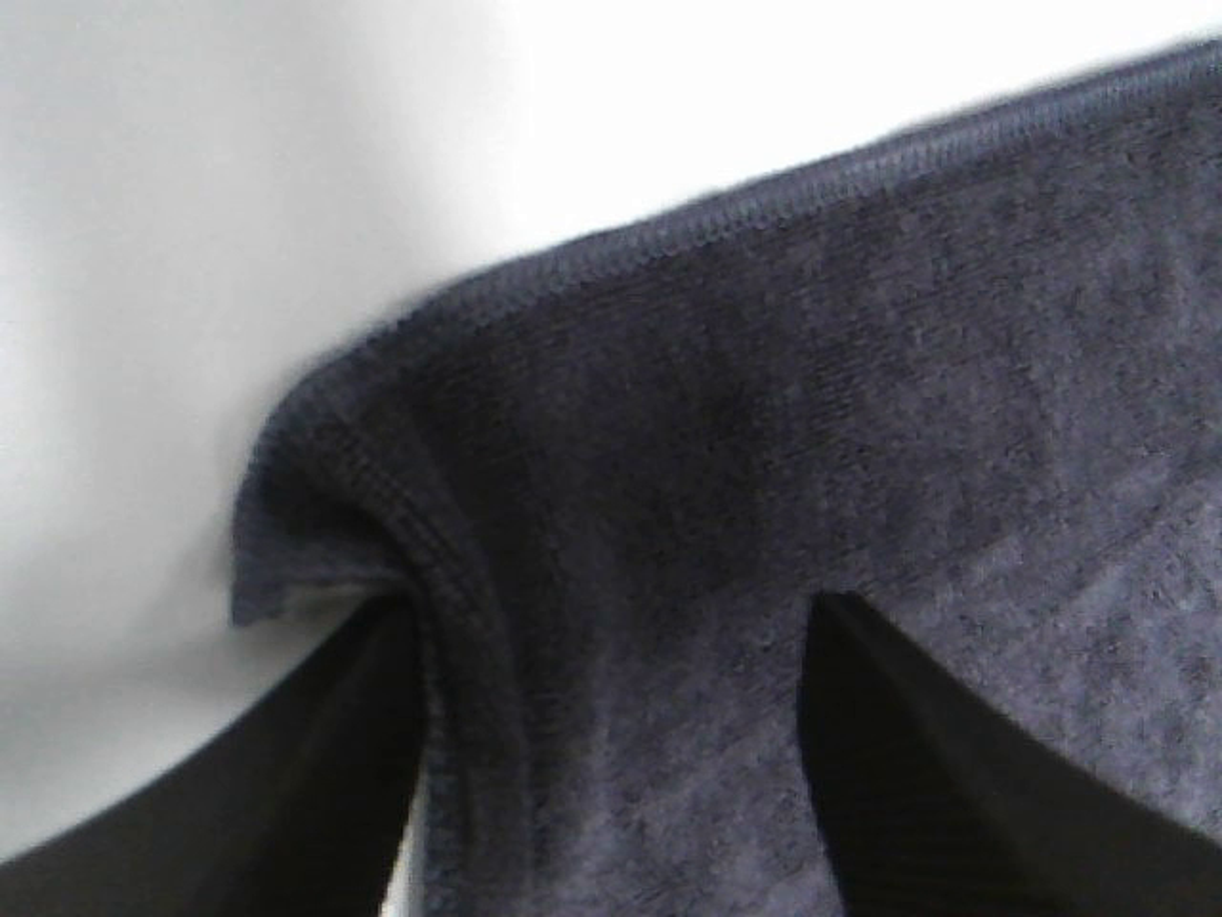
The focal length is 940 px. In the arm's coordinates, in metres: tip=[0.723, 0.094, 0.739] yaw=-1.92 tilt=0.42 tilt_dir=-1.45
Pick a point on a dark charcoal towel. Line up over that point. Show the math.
Dark charcoal towel: at (909, 371)
Spot straight below the gripper: (572, 628)
Error right in the picture: about 0.057 m
Error up in the picture: about 0.034 m
Picture right, in the arm's axes = (cos(yaw), sin(yaw)) = (cos(-1.92), sin(-1.92)) = (-0.342, -0.940)
Picture up, in the arm's axes = (-sin(yaw), cos(yaw)) = (0.940, -0.342)
Move = error right * picture right + error up * picture up = 0.057 * (-0.342, -0.940) + 0.034 * (0.940, -0.342) = (0.012, -0.065) m
New position = tip + move = (0.723, 0.094) + (0.012, -0.065) = (0.735, 0.029) m
Distance to move = sqrt(0.012^2 + (-0.065)^2) = 0.066 m
Lined up before the move (within 0.02 m)? 0.066 >= 0.02, so no
